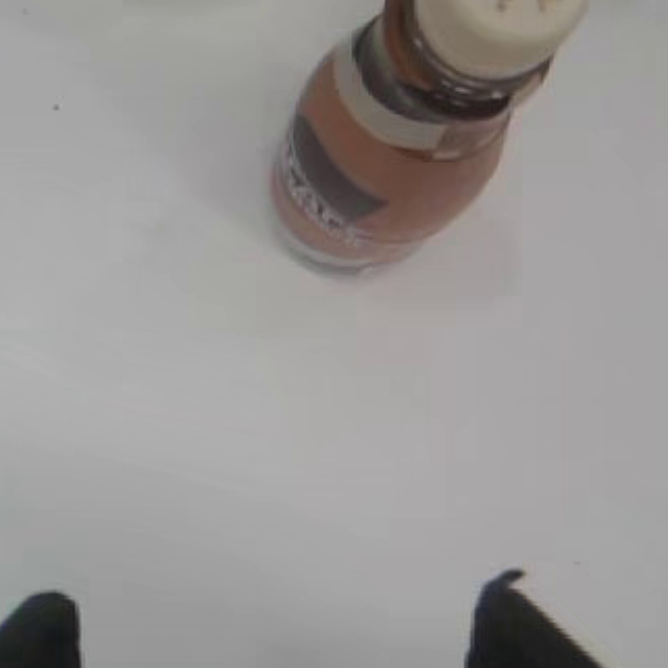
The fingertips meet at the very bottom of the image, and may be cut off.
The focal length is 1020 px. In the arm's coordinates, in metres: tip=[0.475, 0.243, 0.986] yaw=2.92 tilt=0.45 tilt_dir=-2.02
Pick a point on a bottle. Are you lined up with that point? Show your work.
Bottle: pixel (396, 136)
Spot straight below the gripper: (194, 535)
Offset right in the picture ≈ 0.043 m
Offset up in the picture ≈ 0.102 m
Picture right, in the arm's axes = (cos(yaw), sin(yaw)) = (cos(2.92), sin(2.92)) = (-0.976, 0.220)
Picture up, in the arm's axes = (-sin(yaw), cos(yaw)) = (-0.220, -0.976)
Move = offset right * picture right + offset up * picture up = 0.043 * (-0.976, 0.220) + 0.102 * (-0.220, -0.976) = (-0.064, -0.090) m
New position = tip + move = (0.475, 0.243) + (-0.064, -0.090) = (0.411, 0.153) m
Distance to move = sqrt((-0.064)^2 + (-0.090)^2) = 0.110 m
Lined up (within 0.02 m)? 0.110 >= 0.02, so no
